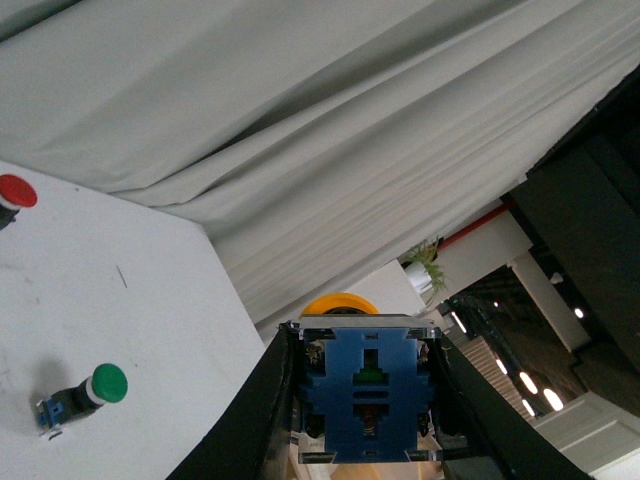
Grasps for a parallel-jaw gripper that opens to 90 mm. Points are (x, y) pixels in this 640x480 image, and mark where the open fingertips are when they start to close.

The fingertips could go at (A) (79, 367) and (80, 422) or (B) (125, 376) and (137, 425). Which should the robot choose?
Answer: A

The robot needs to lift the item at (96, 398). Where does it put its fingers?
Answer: [[72, 368], [103, 424]]

